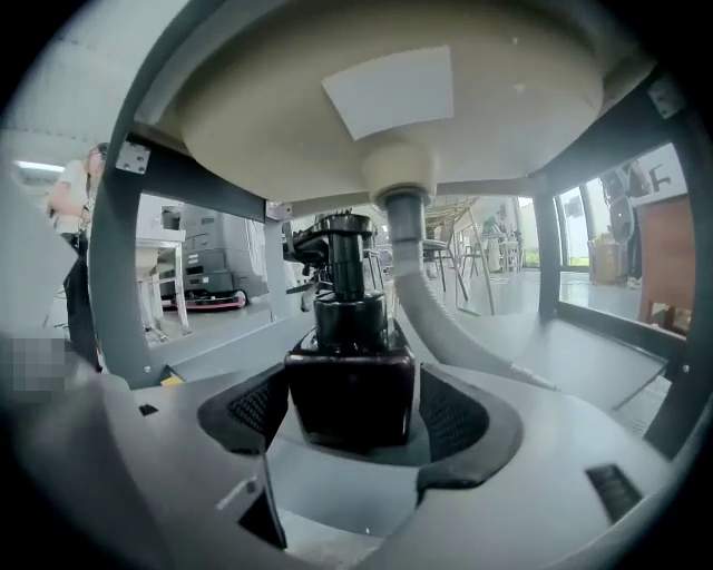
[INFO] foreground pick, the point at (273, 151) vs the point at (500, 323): The point at (273, 151).
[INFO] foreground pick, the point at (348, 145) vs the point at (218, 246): The point at (348, 145).
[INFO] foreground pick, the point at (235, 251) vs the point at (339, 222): The point at (339, 222).
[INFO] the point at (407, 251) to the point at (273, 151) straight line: 16.6 cm.
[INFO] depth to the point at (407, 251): 15.6 cm.
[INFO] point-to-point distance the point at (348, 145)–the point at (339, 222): 9.8 cm.
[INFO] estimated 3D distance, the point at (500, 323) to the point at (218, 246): 155.2 cm.
